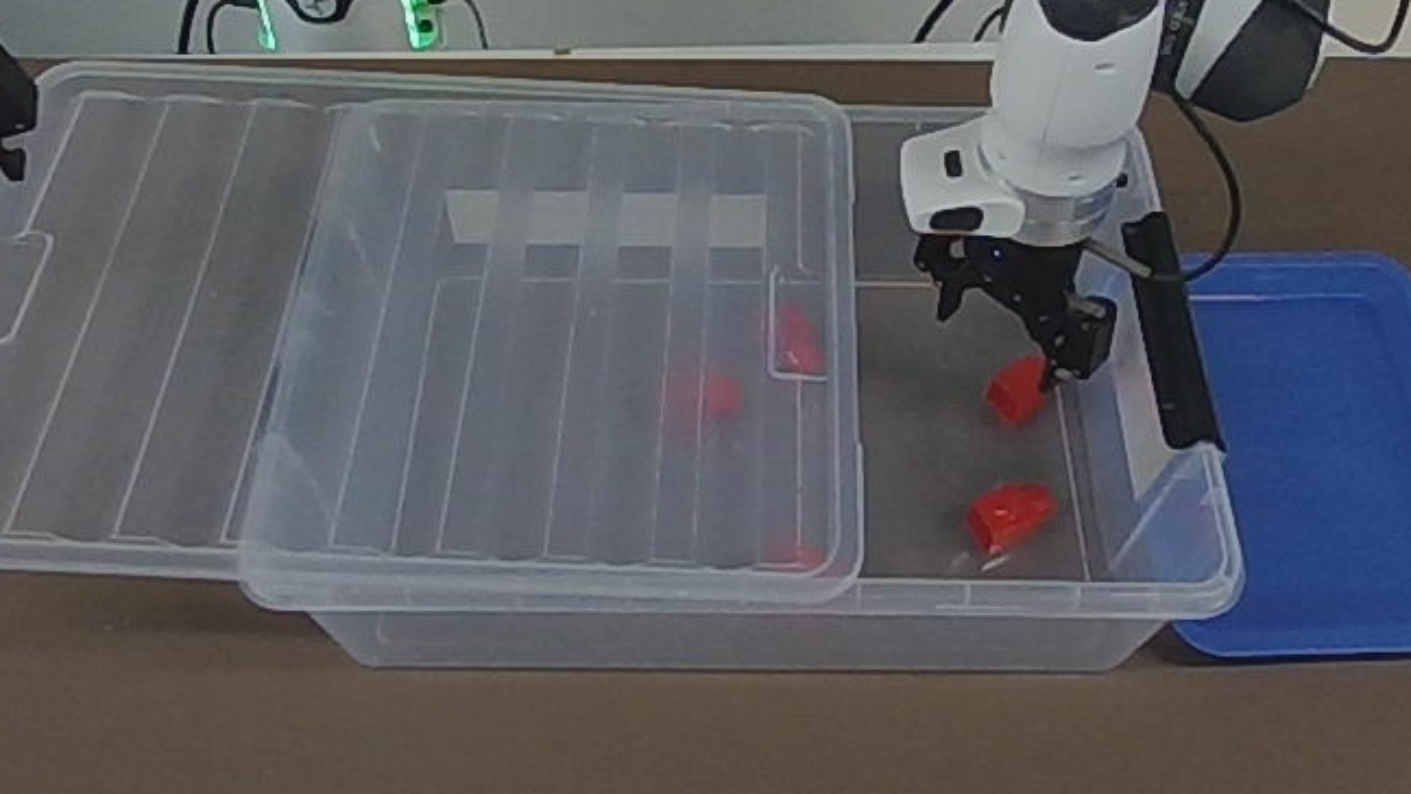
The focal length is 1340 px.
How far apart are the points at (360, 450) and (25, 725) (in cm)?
31.6
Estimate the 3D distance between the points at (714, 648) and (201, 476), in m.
0.353
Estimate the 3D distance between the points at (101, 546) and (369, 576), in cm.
15.2
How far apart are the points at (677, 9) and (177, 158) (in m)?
1.180
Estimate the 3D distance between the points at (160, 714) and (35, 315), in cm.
27.2
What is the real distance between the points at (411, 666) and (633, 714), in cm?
15.4
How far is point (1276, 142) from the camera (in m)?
1.191
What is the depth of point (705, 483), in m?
0.785
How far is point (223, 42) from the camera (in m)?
1.433
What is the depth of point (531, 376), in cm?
83.3
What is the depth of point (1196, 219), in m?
1.140
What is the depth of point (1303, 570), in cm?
95.1
